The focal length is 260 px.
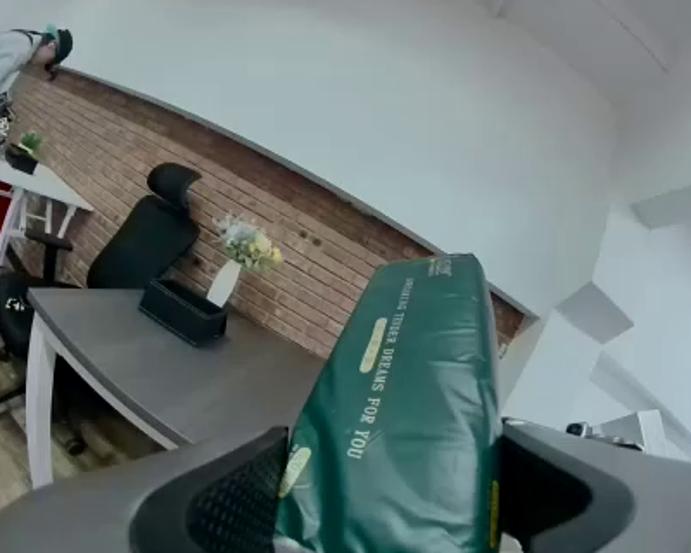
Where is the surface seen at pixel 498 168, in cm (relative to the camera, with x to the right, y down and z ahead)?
(66.0, -50.2, 101.0)

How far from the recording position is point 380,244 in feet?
3.778

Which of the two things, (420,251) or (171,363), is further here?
(420,251)

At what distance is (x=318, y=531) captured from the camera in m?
0.055

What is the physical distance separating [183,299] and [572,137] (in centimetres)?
186.8

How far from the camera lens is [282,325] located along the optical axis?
114.2 cm

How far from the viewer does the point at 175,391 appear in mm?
427

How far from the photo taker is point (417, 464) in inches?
2.50

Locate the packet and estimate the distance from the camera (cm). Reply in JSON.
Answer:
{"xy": [399, 424], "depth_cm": 7.7}

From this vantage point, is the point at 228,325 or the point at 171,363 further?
the point at 228,325

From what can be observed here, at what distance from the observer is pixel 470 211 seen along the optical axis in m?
1.003

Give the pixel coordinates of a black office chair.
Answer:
(139, 244)

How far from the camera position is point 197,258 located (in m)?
1.189

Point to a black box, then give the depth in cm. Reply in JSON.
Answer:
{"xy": [185, 311], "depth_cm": 63.4}

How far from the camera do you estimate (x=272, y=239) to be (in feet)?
3.863

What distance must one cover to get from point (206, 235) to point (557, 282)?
1.633 metres

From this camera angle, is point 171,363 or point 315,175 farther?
point 315,175

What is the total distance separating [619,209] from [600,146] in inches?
20.72

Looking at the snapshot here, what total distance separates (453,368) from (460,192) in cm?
109.5

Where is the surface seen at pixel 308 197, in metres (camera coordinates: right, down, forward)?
(-0.171, -0.357, 1.185)
